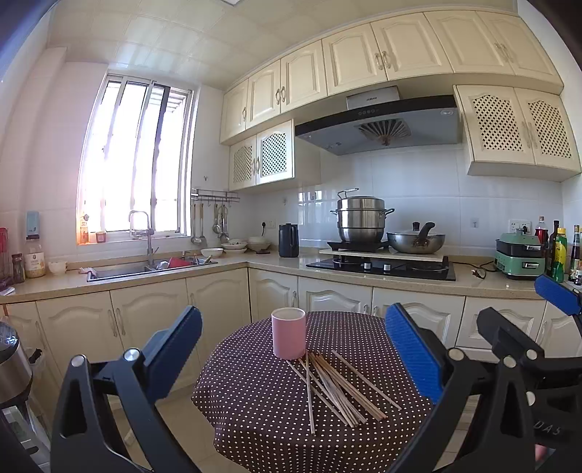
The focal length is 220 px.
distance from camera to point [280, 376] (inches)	16
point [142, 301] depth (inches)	33
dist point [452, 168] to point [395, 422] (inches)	52
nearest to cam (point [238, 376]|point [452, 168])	point [238, 376]
